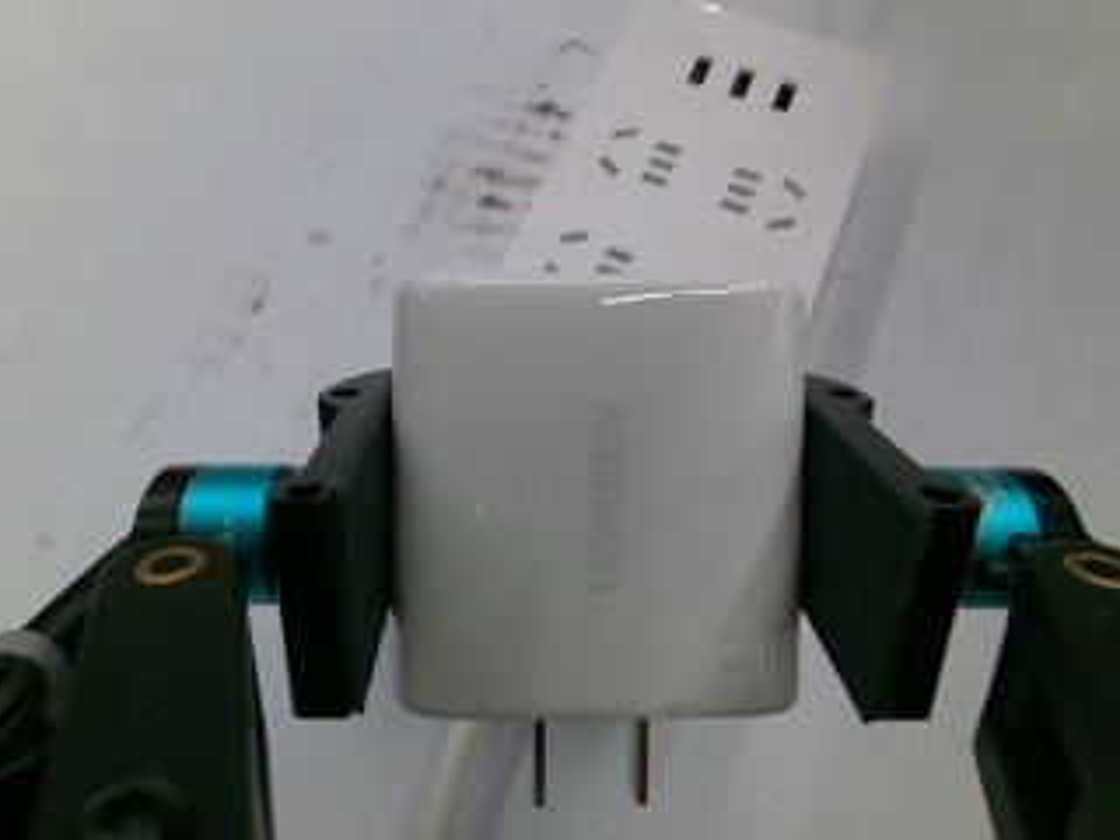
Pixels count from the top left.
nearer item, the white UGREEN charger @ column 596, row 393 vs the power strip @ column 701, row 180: the white UGREEN charger
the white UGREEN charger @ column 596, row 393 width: 4.6 cm
